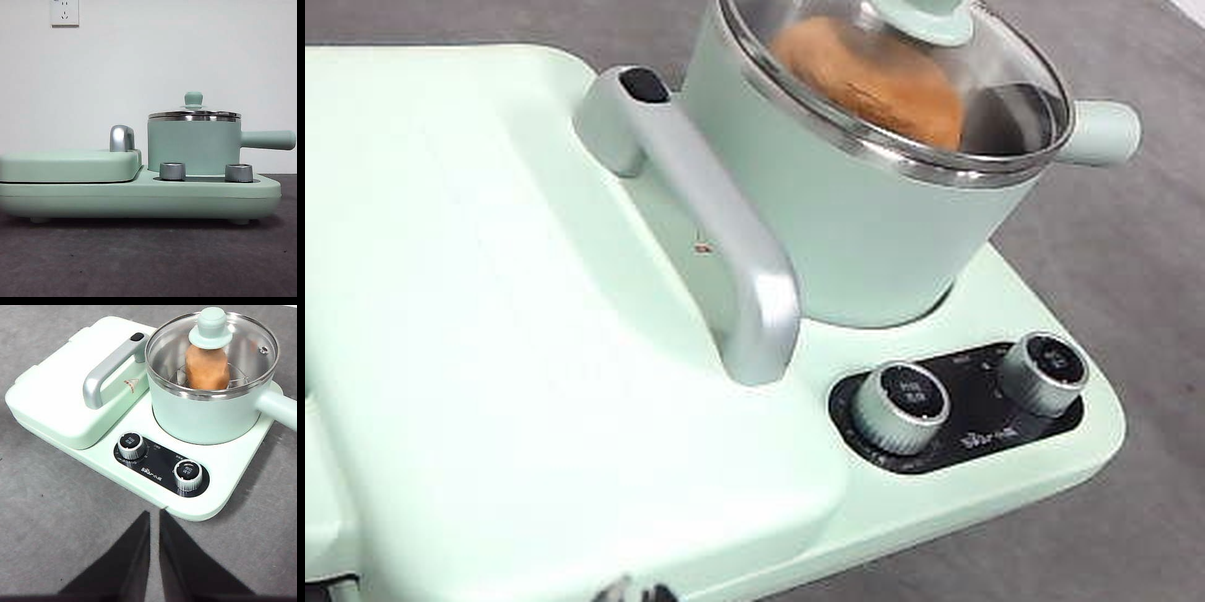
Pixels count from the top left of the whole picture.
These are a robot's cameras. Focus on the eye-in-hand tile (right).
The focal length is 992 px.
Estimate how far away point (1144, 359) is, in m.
0.577
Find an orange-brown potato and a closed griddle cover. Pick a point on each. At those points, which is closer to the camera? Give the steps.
Orange-brown potato: pixel (866, 78), depth ≈ 41.1 cm
Closed griddle cover: pixel (464, 291), depth ≈ 33.6 cm
Compare the depths: 33.6 < 41.1
Closer: closed griddle cover
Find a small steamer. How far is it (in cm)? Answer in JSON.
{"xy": [848, 184], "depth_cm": 37.7}
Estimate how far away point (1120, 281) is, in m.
0.621
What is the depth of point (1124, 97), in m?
0.794
